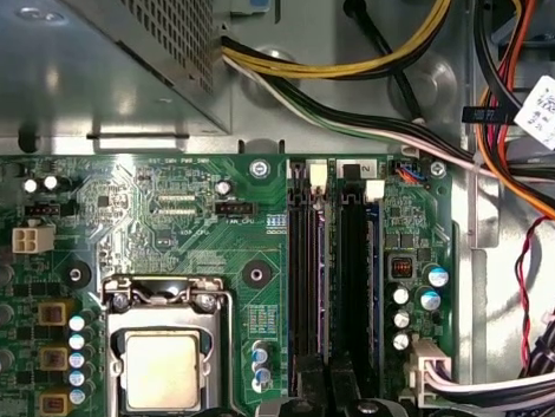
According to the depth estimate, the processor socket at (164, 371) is 0.190 m from the camera.
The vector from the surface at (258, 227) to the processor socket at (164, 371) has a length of 0.068 m.
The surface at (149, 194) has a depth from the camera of 0.195 m.
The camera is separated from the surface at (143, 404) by 0.191 m.
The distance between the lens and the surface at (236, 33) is 0.201 m.
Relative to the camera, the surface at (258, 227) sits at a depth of 0.193 m.
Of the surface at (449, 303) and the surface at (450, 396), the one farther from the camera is the surface at (449, 303).
